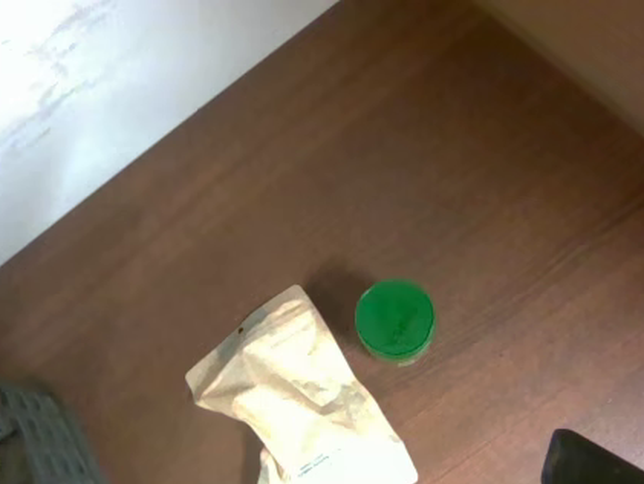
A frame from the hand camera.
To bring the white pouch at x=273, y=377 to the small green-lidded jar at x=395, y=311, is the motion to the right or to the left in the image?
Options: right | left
right
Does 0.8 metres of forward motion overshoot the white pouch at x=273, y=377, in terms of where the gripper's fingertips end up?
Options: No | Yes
Yes
